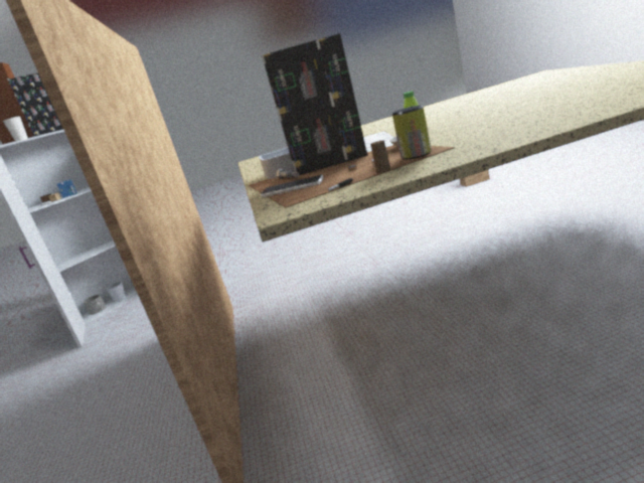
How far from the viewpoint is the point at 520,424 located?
3.392ft

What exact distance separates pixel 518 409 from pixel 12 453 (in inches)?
60.27

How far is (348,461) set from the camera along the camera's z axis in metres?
1.063

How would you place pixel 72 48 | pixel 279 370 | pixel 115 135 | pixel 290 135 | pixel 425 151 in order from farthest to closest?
1. pixel 279 370
2. pixel 290 135
3. pixel 425 151
4. pixel 115 135
5. pixel 72 48

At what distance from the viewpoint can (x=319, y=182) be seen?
1.054 m

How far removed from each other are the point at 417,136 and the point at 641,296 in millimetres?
905

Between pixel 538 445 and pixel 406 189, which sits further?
pixel 538 445

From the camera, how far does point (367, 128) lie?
179.1cm

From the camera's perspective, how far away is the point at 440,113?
1.652 m

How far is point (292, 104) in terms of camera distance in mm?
1163

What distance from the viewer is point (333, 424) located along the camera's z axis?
3.903 feet

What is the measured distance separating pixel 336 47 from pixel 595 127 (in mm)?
619

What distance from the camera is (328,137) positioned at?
120.0cm

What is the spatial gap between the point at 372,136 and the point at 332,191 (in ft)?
2.105

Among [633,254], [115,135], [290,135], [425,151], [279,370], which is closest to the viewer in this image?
[115,135]

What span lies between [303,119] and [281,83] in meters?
0.105

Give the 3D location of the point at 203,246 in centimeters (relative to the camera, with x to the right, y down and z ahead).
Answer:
(-45.6, 1.7, 173.6)

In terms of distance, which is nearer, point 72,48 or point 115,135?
point 72,48

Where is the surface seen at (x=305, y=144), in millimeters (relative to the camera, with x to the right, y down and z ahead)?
(-44, -258, 1199)

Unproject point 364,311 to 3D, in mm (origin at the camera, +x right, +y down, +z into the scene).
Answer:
(161, 263, 1695)

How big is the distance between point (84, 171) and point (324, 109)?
0.633m

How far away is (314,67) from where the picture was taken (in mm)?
1142

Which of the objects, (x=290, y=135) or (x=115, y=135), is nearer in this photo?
(x=115, y=135)
